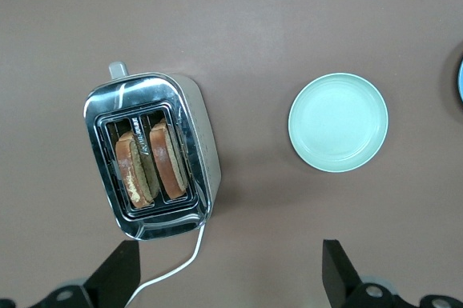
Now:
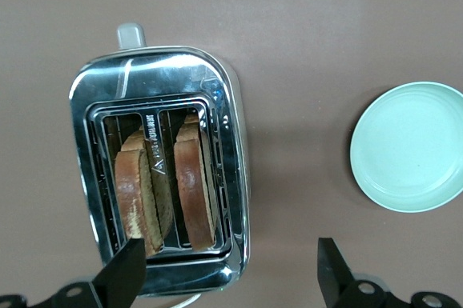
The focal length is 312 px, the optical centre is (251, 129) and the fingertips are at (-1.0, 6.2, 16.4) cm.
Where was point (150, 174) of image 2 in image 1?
[139, 155]
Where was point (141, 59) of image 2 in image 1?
[125, 84]
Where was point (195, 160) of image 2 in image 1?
[162, 139]
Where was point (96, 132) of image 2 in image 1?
[102, 133]
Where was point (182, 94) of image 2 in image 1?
[152, 102]
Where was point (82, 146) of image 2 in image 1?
[95, 143]
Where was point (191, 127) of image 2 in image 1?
[161, 123]
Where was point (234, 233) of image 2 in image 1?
[197, 188]
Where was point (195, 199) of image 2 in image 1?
[165, 165]
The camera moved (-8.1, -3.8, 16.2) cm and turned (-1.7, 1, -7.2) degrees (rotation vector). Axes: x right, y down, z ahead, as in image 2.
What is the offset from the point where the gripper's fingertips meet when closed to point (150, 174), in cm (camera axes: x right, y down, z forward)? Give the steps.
Same point in image 1: (139, 155)
Lens distortion: small
Without the rotation = (139, 155) rotated by (1.7, -1, 7.2) degrees = (131, 131)
Parallax in y = 131 - 174 = -43 px
Pixels from centre = 131 - 129 = 2 px
Depth = (focal length * move down - pixels from centre * move ahead) / parallax = (312 * (-3.8) - 2 * 16.2) / (-43) = (-1185.6 - 32.4) / (-43) = -1218 / (-43) = 28.3 cm
Right of the camera = (x - centre x) * depth / focal length = (150 - 251) * 28.3 / 312 = -9.2 cm
Down from the camera = (y - centre y) * depth / focal length = (174 - 129) * 28.3 / 312 = 4.1 cm
From the fingertips = (right, down, depth) - fingertips = (-9.2, 4.1, 28.3) - (-1.0, 6.2, 16.4) = (-8.2, -2.1, 11.9) cm
If I closed now, would that point be between the fingertips? no
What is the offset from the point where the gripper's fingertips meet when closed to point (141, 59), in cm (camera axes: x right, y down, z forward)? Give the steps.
Same point in image 1: (125, 84)
Lens distortion: small, but the point shifts too little to triangulate reliably
Depth by eye ≈ 27.0 cm
Right of the camera = (x - centre x) * depth / focal length = (141 - 251) * 27.0 / 312 = -9.5 cm
Down from the camera = (y - centre y) * depth / focal length = (59 - 129) * 27.0 / 312 = -6.1 cm
From the fingertips = (right, down, depth) - fingertips = (-9.5, -6.1, 27.0) - (-1.0, 6.2, 16.4) = (-8.5, -12.3, 10.6) cm
If I closed now, would that point be between the fingertips? no
